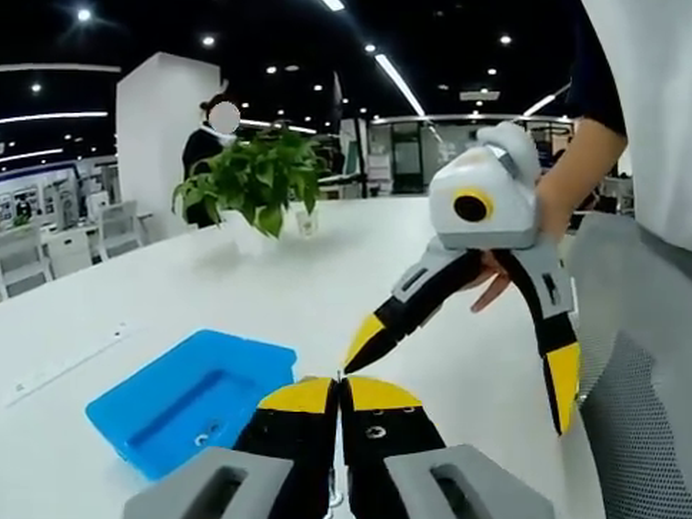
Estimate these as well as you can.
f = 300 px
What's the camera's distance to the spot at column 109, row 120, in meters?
3.562 m.
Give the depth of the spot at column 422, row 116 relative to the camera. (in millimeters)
5080 mm.
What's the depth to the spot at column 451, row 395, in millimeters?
250 mm.
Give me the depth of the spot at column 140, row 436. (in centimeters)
18.7 cm.
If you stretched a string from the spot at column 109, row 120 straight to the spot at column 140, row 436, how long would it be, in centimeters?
569.5 cm.
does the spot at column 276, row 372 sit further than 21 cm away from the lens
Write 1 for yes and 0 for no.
1
